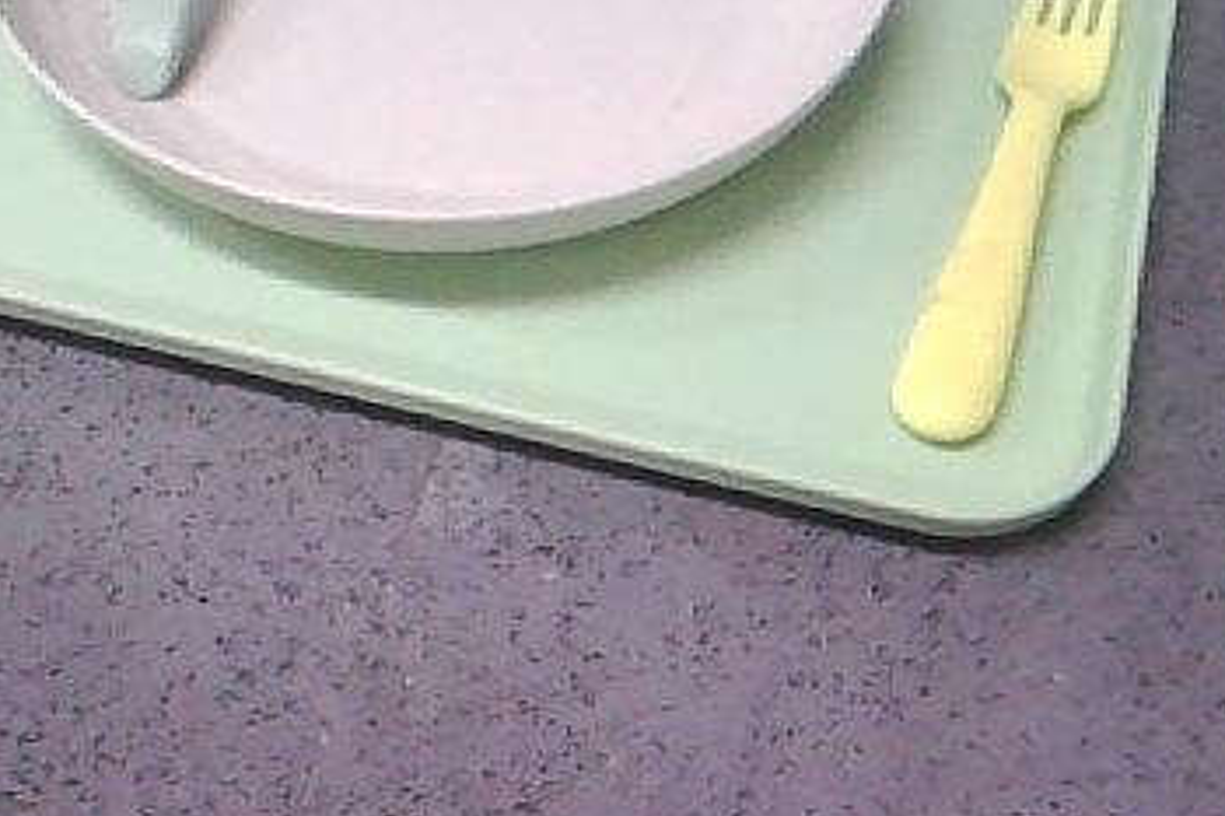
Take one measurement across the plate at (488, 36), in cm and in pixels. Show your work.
Actual size: about 19.6 cm
Edge pixels: (8, 38), (869, 38)
Size in the image = 869 - 8 = 861 px
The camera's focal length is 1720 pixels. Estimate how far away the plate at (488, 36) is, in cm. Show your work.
Distance = focal length * actual size / size in the image = 1720 * 19.6 / 861 = 39.2 cm
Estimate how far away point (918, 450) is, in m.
0.364
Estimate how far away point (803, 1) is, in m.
0.437
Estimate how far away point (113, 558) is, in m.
0.352
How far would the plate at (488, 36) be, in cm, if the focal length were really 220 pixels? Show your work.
Distance = focal length * actual size / size in the image = 220 * 19.6 / 861 = 5.0 cm
